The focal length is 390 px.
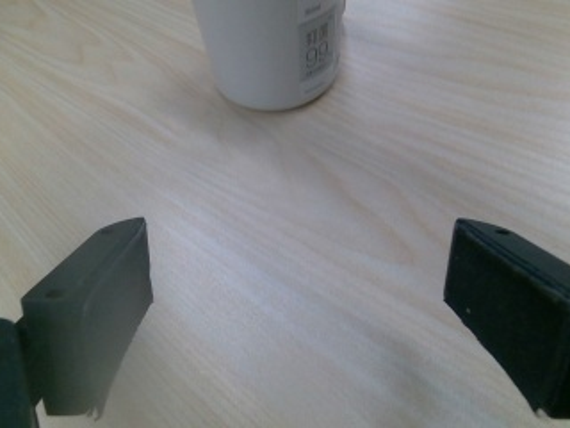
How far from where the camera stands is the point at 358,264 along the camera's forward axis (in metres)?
0.154

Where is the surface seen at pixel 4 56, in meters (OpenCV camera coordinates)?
(-0.202, -0.114, 0.266)

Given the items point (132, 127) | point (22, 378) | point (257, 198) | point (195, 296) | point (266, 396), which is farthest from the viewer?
point (132, 127)

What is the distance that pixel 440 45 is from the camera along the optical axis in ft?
0.755

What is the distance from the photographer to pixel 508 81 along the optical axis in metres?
0.209

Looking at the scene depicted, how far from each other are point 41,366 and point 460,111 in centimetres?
20.2

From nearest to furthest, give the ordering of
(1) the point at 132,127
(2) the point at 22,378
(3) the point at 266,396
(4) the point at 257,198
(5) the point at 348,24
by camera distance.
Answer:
(2) the point at 22,378 < (3) the point at 266,396 < (4) the point at 257,198 < (1) the point at 132,127 < (5) the point at 348,24

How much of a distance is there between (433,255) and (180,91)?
0.164 meters

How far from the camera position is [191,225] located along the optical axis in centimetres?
17.0

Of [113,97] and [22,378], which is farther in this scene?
[113,97]

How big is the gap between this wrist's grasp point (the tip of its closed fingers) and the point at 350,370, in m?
0.054

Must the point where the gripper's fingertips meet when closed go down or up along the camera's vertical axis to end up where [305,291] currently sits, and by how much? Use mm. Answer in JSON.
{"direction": "down", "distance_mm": 23}

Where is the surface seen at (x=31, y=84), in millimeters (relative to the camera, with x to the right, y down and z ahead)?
(-166, -85, 242)

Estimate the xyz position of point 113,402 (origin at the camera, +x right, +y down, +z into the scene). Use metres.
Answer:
(-0.059, 0.065, 0.130)

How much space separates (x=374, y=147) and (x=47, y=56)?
0.770 ft

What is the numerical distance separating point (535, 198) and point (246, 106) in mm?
139

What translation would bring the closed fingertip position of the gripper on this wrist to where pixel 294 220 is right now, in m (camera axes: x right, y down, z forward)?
(0.002, -0.004, 0.055)

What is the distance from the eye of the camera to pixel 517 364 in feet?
0.251

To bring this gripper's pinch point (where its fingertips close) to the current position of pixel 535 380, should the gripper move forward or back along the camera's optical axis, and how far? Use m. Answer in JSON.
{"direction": "back", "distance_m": 0.040}

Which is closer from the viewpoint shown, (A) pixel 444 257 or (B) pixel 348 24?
(A) pixel 444 257

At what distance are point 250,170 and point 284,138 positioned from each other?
0.085 feet

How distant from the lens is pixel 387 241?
0.523 ft

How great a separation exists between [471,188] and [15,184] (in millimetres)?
221

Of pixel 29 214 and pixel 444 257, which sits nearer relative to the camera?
pixel 444 257

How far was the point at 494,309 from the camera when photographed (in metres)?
0.082

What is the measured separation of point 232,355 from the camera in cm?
13.7

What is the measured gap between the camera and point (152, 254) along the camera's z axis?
0.163 metres
